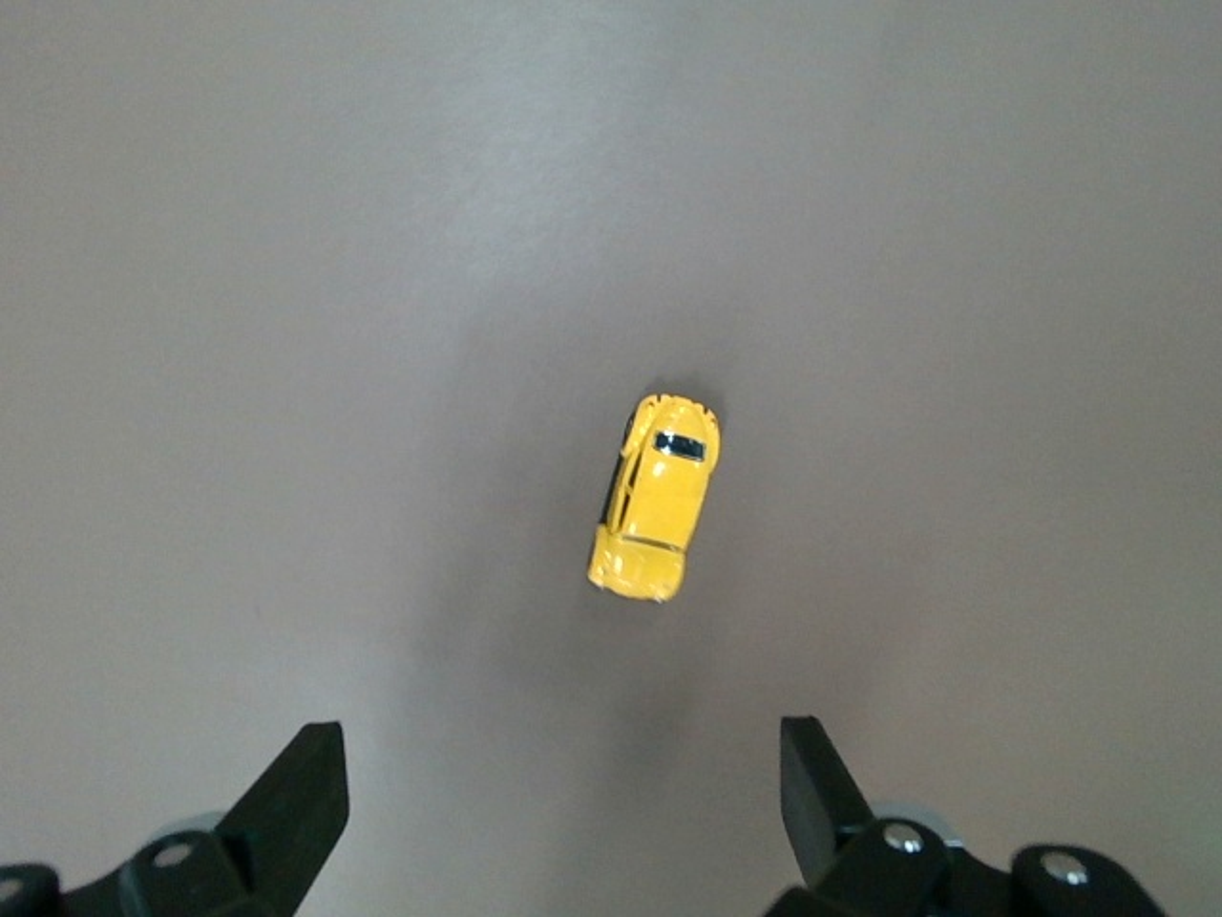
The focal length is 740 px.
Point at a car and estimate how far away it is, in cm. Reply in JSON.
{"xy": [655, 495], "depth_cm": 36.7}
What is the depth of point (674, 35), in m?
0.35
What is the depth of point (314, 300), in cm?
36.2
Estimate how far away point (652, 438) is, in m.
0.37
